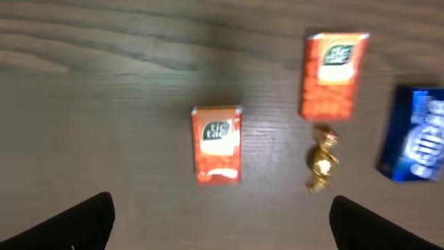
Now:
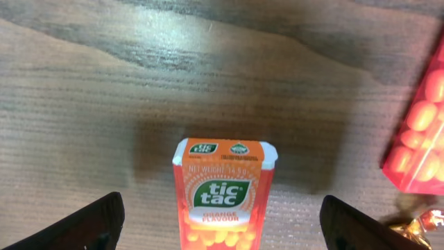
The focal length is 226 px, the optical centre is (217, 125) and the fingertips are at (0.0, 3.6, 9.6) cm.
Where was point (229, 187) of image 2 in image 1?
[220, 125]
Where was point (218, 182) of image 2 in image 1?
[215, 123]
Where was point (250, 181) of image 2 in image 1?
[231, 120]
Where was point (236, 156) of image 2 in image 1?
[222, 109]
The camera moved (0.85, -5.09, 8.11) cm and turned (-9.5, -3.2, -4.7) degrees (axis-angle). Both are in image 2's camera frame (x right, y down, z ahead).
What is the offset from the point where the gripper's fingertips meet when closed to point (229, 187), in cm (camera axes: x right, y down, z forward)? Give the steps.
Match in image 1: (220, 125)
Lens distortion: small
Without the rotation = (220, 125) rotated by (9.5, 3.2, 4.7) degrees = (234, 88)
Shift in y = 88 - 187 = -99 px
Pixels from centre = 88 - 125 = -37 px
Depth = (focal length * move down - pixels from centre * move ahead) / shift = (226 * (-5.09) - (-37) * 8.11) / (-99) = (-1150.34 - (-300.07)) / (-99) = -850.27 / (-99) = 8.6 cm
Right of the camera = (x - centre x) * depth / focal length = (229 - 217) * 8.6 / 226 = 0.5 cm
Down from the camera = (y - centre y) * depth / focal length = (187 - 125) * 8.6 / 226 = 2.4 cm
Offset = (right, down, depth) - fingertips = (0.5, 2.4, 8.6) - (0.0, 3.6, 9.6) = (0.5, -1.2, -1.0) cm
Would closing now pinch that exact spot? maybe
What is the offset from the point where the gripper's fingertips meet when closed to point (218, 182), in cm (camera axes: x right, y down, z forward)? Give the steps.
Match in image 1: (215, 123)
Lens distortion: small
Without the rotation = (215, 123) rotated by (9.5, 3.2, 4.7) degrees = (229, 85)
Shift in y = 85 - 182 = -97 px
Pixels from centre = 85 - 125 = -40 px
Depth = (focal length * move down - pixels from centre * move ahead) / shift = (226 * (-5.09) - (-40) * 8.11) / (-97) = (-1150.34 - (-324.4)) / (-97) = -825.94 / (-97) = 8.5 cm
Right of the camera = (x - centre x) * depth / focal length = (218 - 217) * 8.5 / 226 = 0.0 cm
Down from the camera = (y - centre y) * depth / focal length = (182 - 125) * 8.5 / 226 = 2.1 cm
Offset = (right, down, depth) - fingertips = (0.0, 2.1, 8.5) - (0.0, 3.6, 9.6) = (0.0, -1.5, -1.1) cm
Would closing now pinch that exact spot? maybe
